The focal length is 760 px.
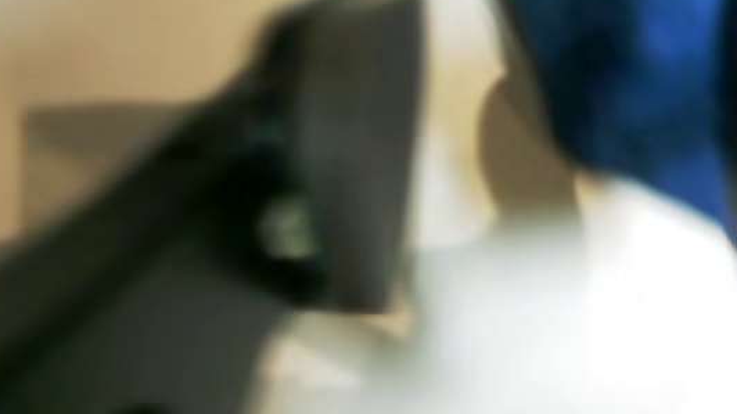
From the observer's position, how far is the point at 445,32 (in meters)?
0.15

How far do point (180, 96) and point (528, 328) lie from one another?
85mm

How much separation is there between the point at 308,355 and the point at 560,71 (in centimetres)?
7.9

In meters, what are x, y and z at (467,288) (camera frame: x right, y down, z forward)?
(0.021, 0.017, 0.164)

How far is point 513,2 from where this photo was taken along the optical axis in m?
0.15

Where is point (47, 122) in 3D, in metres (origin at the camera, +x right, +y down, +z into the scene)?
(-0.060, -0.018, 0.167)

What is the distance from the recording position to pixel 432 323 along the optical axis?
0.545 ft

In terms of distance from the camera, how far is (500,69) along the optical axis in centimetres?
15.3

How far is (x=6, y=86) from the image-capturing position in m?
0.17

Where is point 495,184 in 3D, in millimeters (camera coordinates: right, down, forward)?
(27, -4, 158)

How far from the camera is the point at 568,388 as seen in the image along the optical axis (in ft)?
0.55

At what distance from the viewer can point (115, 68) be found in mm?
164

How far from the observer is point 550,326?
0.16 meters

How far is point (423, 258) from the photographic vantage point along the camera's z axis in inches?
6.43

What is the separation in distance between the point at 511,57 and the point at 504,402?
74 millimetres
